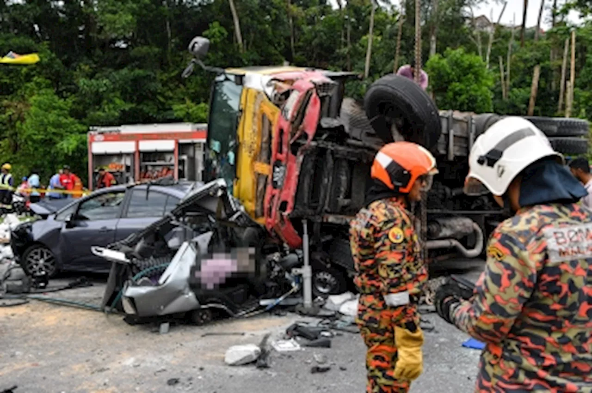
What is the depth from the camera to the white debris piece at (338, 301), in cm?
657.8
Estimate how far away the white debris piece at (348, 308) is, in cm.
639.8
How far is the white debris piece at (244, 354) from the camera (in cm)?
502.3
